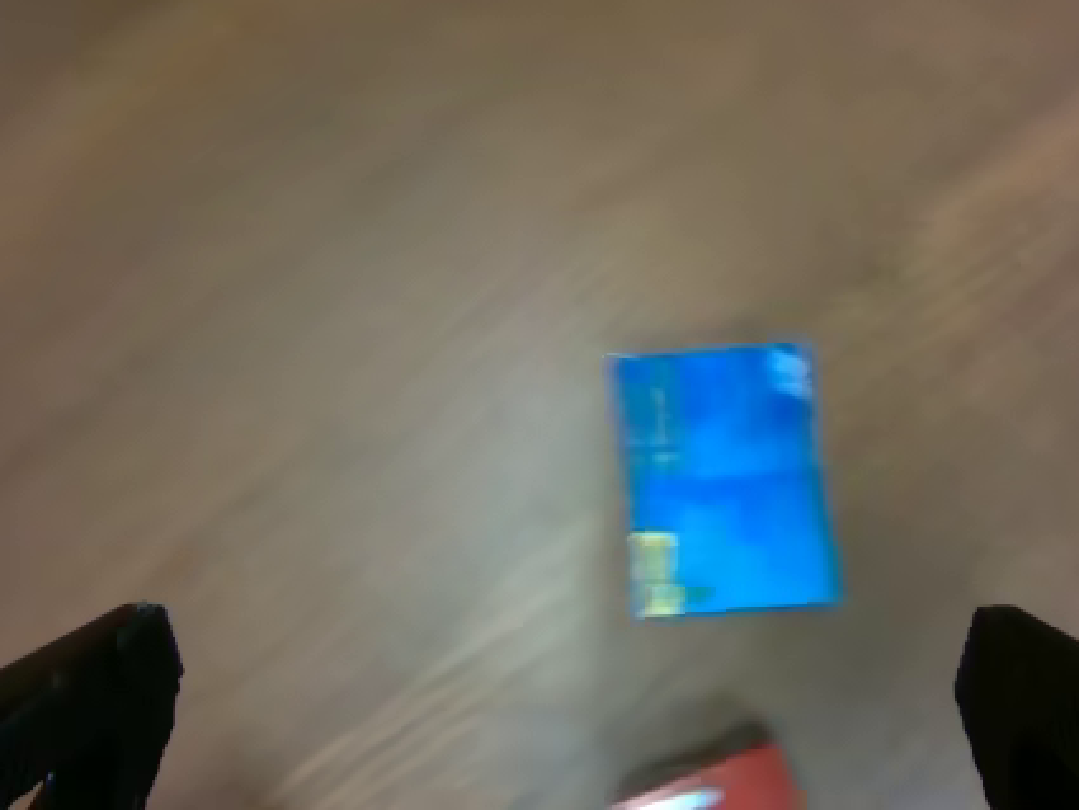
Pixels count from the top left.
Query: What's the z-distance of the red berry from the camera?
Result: Not in this picture.
Query: how wide the blue box is?
Result: 84 mm.
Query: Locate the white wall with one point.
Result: White wall not visible.
